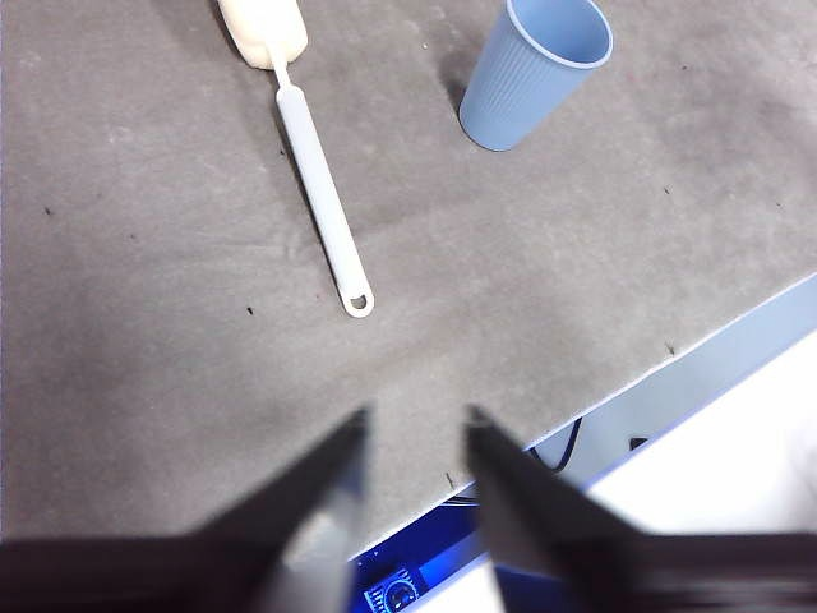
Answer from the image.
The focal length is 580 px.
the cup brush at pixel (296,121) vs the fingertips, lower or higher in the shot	higher
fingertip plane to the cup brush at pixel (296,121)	12 in
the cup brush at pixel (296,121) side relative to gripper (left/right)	left
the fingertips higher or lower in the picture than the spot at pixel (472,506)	higher
